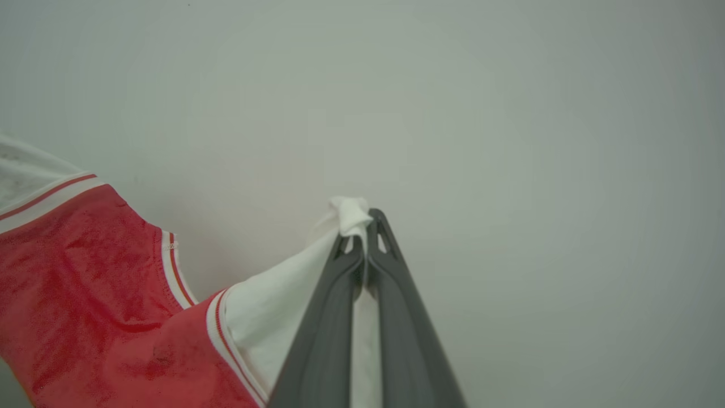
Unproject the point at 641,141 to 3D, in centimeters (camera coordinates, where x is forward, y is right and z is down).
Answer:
(24.1, 25.7, -5.4)

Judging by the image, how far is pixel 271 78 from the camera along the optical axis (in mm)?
295

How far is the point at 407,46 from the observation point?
0.862 feet

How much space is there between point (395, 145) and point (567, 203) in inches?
7.25

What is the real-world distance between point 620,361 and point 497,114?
0.33 meters

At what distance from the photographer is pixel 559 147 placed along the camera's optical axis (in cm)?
25.9

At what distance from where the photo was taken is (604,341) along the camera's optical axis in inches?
12.11

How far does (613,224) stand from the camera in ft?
0.90

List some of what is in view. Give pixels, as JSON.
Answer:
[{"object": "garment", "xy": [85, 294]}]

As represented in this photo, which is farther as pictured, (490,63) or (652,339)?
(652,339)

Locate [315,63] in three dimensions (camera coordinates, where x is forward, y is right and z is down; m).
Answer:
(0.283, -0.047, -0.141)

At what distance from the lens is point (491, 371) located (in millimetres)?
331

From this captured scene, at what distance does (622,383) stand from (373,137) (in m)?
0.43

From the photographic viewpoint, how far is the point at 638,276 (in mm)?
284

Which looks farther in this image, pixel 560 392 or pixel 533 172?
pixel 560 392

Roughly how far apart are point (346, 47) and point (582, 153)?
251 millimetres

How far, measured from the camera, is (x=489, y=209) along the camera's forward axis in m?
0.29
